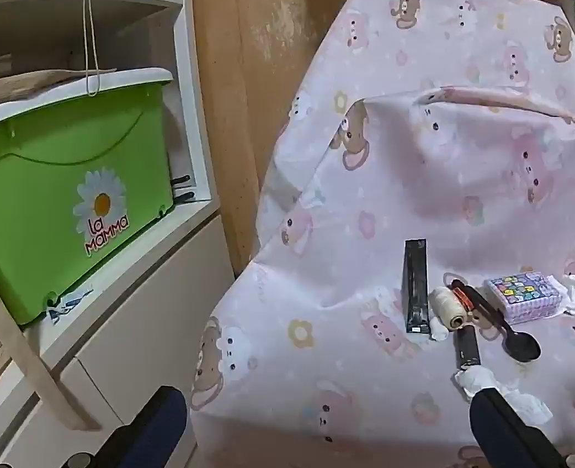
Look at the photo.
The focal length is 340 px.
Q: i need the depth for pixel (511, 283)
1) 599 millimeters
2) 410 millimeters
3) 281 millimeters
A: 3)
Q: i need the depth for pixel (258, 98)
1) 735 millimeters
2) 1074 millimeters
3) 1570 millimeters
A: 1)
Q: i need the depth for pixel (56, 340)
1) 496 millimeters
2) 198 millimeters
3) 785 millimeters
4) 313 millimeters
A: 4)
